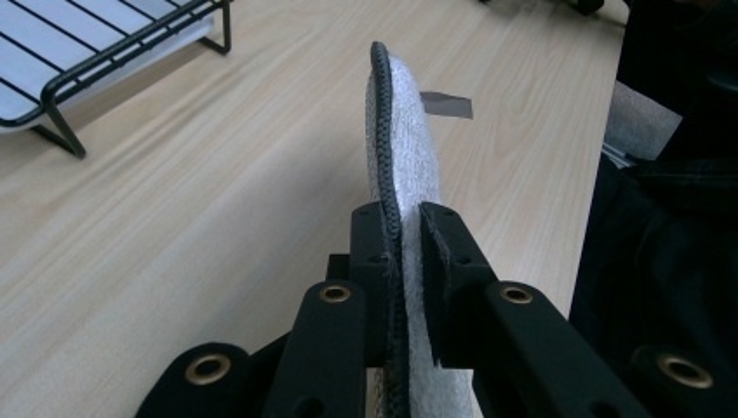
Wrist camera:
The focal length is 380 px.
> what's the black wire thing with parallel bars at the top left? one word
Rack
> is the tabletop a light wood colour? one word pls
Yes
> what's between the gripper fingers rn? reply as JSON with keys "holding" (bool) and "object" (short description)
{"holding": true, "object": "light grey fabric item with dark stitched edge"}
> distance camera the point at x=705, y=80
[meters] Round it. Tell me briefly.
It's about 0.37 m away.
